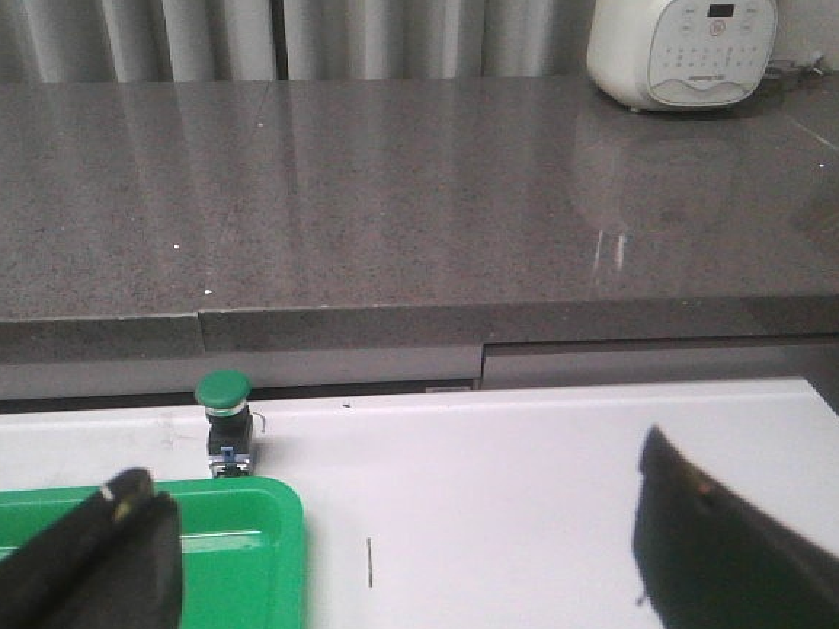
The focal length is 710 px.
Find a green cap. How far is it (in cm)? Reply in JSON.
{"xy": [224, 389], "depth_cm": 50.7}
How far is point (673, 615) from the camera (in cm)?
10.3
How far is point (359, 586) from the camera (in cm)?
45.5
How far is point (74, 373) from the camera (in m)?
0.588
